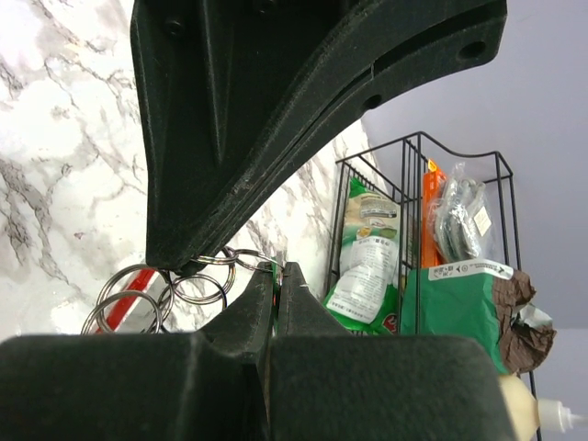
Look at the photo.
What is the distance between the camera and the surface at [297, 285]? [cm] approximately 11.4 centimetres
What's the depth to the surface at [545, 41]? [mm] approximately 551 millimetres
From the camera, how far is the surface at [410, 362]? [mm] approximately 32 millimetres
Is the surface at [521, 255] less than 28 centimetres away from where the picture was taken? no
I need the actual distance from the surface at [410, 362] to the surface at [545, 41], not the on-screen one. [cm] approximately 70.3 centimetres
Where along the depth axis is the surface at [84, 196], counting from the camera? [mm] approximately 370 millimetres
